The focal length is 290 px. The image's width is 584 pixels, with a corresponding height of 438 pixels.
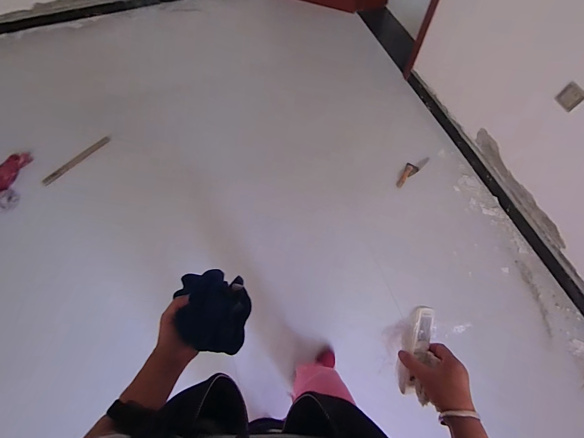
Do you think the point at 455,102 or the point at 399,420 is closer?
the point at 399,420

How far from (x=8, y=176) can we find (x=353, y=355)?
2.233 m

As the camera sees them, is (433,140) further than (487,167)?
Yes

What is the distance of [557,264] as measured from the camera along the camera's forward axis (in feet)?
4.730

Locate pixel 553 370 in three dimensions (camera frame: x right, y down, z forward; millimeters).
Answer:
(1237, 720, 1391)

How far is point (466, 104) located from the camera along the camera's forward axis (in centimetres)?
179.2

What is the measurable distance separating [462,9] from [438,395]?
198.1cm

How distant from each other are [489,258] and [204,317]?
5.251ft

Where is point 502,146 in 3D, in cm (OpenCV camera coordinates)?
(116.1, -40.2, 162.4)

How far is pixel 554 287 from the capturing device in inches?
56.78

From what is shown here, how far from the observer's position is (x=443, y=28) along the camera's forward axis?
5.766ft

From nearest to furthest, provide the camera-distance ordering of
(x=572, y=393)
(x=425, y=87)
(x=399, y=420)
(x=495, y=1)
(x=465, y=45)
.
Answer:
1. (x=399, y=420)
2. (x=572, y=393)
3. (x=495, y=1)
4. (x=465, y=45)
5. (x=425, y=87)

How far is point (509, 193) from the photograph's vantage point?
5.302 ft

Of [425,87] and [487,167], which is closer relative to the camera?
[487,167]

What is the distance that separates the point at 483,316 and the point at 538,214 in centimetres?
59.8

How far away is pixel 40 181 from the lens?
180.9 cm

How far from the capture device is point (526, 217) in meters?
1.556

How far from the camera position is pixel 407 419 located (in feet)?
3.703

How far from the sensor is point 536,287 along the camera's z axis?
4.905 feet

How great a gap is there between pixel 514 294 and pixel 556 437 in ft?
2.177

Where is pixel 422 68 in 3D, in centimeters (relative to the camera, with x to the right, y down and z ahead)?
(87.9, -101.2, 197.8)

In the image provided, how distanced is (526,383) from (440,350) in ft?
4.666

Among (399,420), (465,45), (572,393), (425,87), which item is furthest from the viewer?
(425,87)
